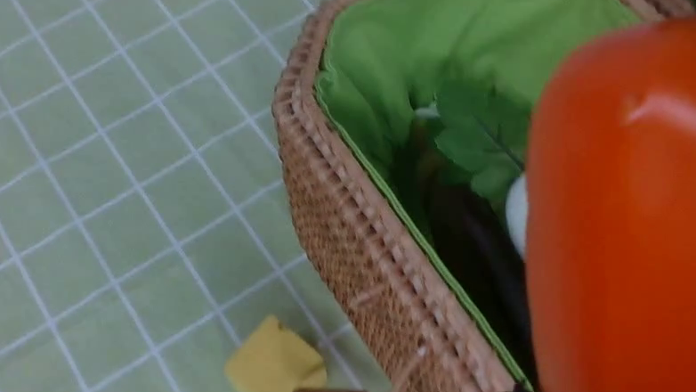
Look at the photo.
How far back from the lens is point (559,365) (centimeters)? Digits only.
9.2
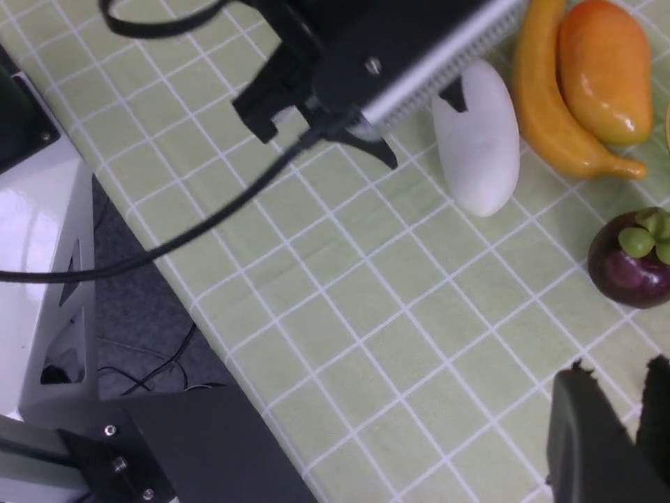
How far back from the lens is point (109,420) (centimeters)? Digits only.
43.9
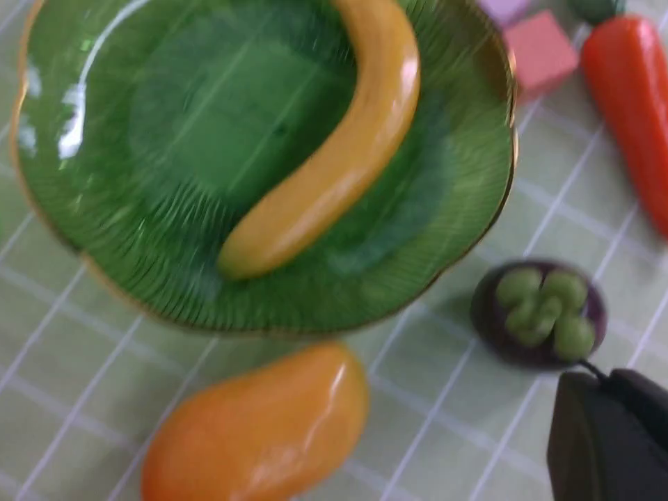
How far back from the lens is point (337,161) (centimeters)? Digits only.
30.1
